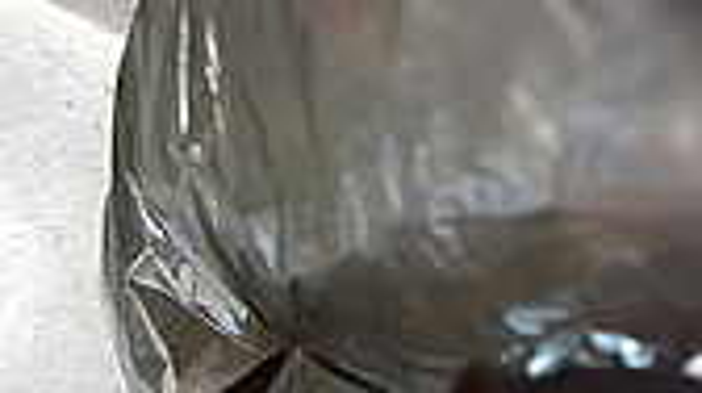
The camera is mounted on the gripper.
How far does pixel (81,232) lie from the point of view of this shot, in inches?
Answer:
9.3 in.
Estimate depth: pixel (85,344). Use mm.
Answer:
239 mm.
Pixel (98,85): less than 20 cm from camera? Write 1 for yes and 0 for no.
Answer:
0
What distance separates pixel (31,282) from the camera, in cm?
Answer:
22.6 cm.
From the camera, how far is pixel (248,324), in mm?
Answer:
134 mm.
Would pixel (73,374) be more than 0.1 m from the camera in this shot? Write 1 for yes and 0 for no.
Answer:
1
